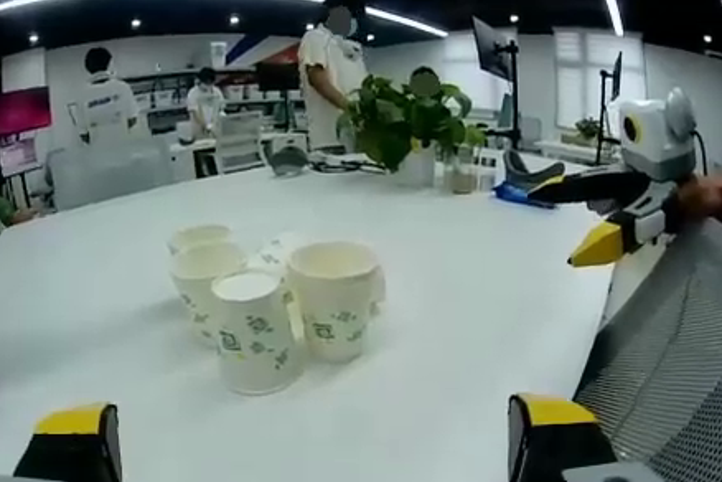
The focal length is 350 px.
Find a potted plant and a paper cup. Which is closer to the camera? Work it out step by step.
Potted plant: pixel (399, 126), depth ≈ 79.6 cm
Paper cup: pixel (333, 283), depth ≈ 25.3 cm
Comparison: 25.3 < 79.6
Closer: paper cup
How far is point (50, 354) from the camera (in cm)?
28.7
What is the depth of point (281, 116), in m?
4.902
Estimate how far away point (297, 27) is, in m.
5.462
